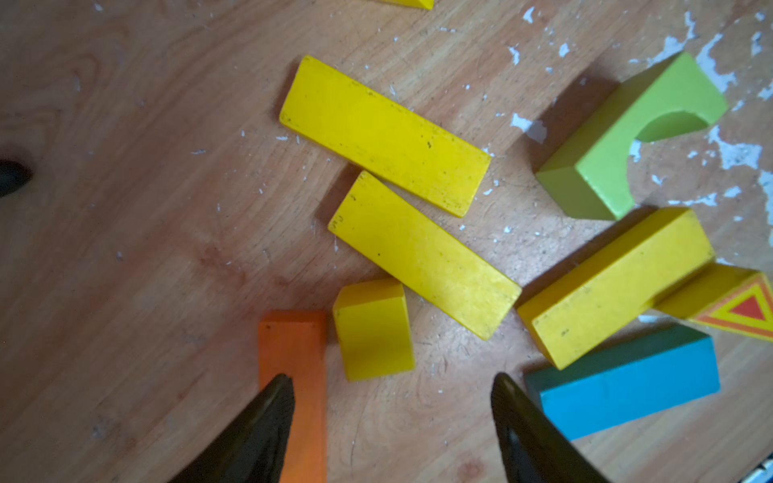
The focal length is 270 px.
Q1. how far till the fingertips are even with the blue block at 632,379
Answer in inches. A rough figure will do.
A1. 1 inch

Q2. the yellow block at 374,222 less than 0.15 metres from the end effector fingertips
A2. yep

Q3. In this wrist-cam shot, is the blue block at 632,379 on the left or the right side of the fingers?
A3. right

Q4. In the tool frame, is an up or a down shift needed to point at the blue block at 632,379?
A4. down

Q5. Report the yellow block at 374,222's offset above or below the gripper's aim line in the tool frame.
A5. 0.037 metres up

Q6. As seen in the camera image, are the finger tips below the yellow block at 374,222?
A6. yep

